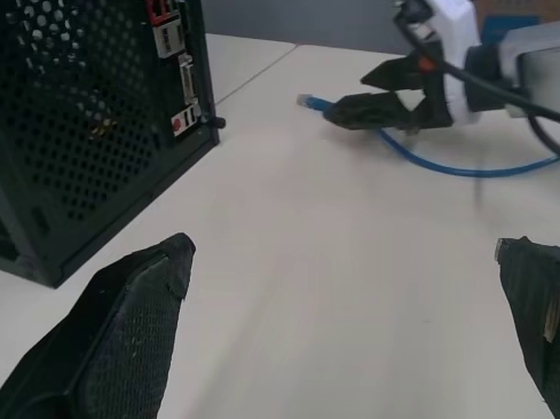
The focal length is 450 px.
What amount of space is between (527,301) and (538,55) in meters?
0.25

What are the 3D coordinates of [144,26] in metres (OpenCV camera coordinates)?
(-0.084, -0.114, 0.287)

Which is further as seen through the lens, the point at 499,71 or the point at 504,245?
the point at 499,71

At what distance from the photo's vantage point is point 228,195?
0.34 metres

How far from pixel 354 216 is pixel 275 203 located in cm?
5.8

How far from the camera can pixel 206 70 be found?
357 millimetres

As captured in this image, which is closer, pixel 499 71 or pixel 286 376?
pixel 286 376

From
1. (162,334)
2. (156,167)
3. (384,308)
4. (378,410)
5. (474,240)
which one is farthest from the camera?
(156,167)

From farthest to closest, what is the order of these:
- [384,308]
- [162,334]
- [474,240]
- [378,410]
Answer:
1. [474,240]
2. [384,308]
3. [378,410]
4. [162,334]

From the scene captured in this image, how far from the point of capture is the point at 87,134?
0.26 m

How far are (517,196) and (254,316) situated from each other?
8.18 inches

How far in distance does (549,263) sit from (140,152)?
0.28m

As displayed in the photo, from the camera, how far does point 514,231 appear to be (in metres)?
0.28

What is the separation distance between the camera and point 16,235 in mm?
243

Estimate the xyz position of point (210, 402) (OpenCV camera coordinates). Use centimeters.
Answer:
(-3.1, 8.6, 20.1)

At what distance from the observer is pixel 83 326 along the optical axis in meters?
0.07

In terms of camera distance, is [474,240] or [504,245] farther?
[474,240]

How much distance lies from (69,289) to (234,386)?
122 mm

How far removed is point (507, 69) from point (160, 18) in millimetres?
230

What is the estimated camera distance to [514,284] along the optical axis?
89mm

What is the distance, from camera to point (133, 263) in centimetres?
8.3

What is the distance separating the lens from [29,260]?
0.25 m

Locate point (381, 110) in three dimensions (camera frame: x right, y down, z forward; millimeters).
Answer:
(78, -76, 344)
